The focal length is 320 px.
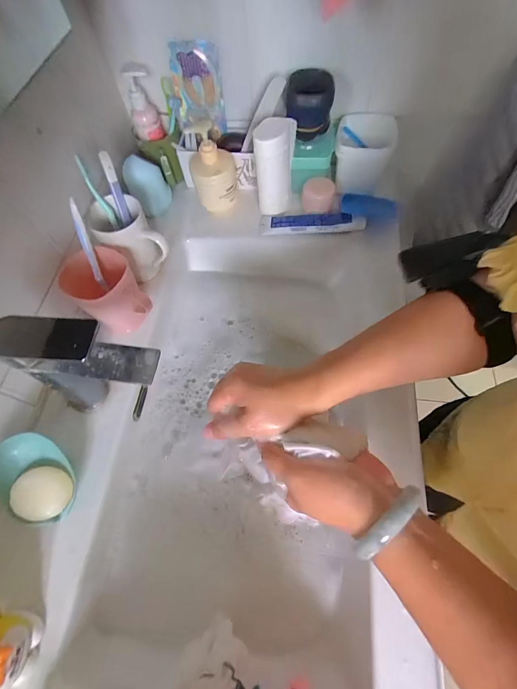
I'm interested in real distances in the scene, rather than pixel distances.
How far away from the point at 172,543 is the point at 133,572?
0.175ft

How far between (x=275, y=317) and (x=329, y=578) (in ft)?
1.267

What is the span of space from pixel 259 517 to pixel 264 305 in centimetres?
34.2

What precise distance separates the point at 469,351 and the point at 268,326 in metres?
0.336

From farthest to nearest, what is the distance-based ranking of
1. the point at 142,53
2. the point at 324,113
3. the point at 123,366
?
the point at 142,53 > the point at 324,113 > the point at 123,366

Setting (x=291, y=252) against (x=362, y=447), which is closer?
(x=362, y=447)

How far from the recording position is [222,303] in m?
0.586

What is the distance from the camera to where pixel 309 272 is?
600 mm

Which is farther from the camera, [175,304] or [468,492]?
[175,304]

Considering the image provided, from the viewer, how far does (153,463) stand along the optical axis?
0.470 metres

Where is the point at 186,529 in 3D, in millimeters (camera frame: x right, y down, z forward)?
(-95, 243, 423)

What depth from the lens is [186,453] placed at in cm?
47.8

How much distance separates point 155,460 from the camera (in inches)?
18.60

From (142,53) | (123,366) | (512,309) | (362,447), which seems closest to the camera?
(512,309)

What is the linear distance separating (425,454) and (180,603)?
0.374 m

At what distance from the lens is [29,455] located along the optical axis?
1.246 feet

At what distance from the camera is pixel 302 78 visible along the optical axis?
0.471 meters

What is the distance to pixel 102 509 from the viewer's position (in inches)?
16.73

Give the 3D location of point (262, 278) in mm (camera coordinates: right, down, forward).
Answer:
(7, -123, 606)

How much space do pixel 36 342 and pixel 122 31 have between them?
52.8 centimetres

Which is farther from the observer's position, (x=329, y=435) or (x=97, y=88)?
(x=97, y=88)

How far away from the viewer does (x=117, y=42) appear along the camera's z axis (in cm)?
51.6

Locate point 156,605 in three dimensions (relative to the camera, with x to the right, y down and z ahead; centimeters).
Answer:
(-11.9, 30.7, 37.8)
